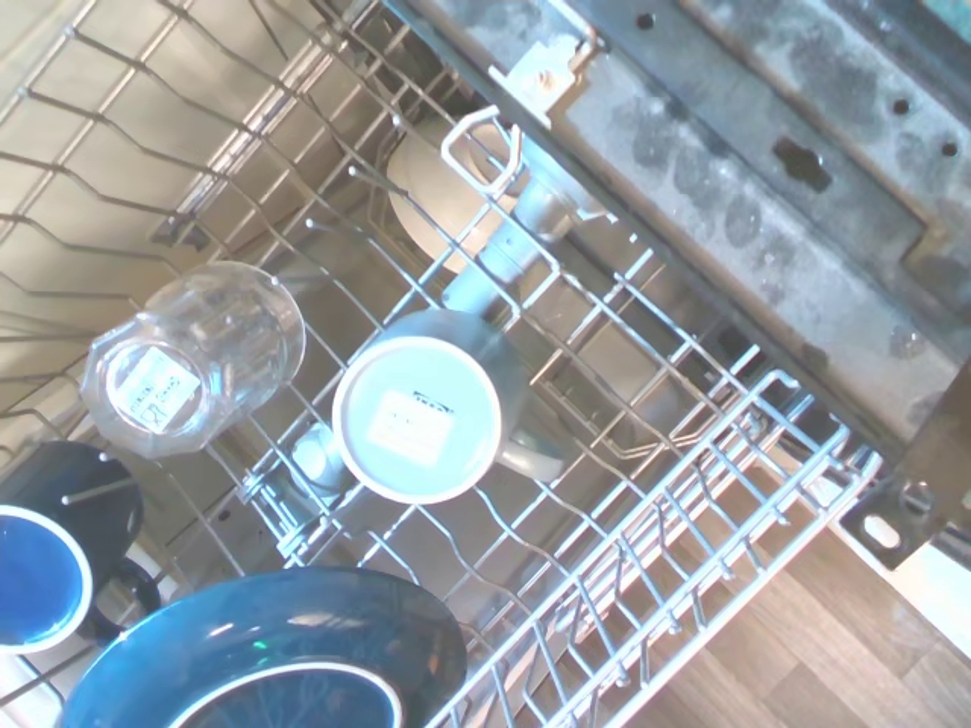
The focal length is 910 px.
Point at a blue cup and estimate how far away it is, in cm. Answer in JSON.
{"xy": [38, 554], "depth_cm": 47.6}
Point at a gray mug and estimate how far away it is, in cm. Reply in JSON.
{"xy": [417, 420], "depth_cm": 40.5}
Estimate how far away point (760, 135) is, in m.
0.297
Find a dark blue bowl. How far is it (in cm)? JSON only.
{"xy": [258, 668], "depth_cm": 42.6}
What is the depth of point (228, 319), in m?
0.448
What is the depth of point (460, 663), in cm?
50.3
